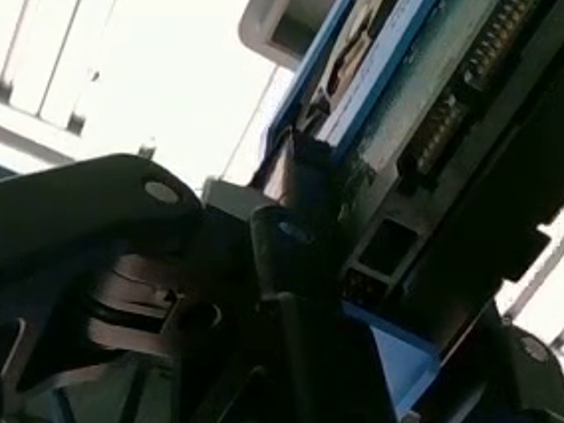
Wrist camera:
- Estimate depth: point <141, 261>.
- 110 mm
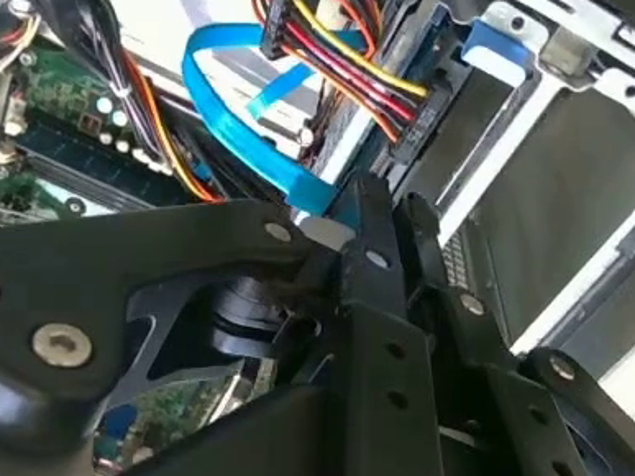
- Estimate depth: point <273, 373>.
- 115 mm
